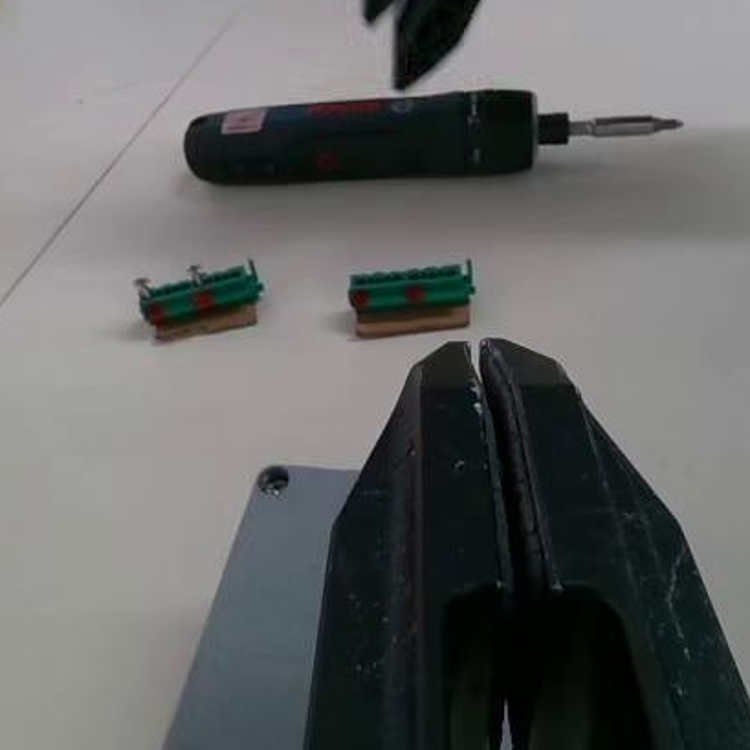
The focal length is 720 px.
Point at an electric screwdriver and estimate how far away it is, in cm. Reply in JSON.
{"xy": [485, 131], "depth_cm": 33.6}
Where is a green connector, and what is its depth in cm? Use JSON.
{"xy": [424, 286], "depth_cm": 27.5}
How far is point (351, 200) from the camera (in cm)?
35.1
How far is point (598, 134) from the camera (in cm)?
35.5
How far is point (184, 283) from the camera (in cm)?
28.8
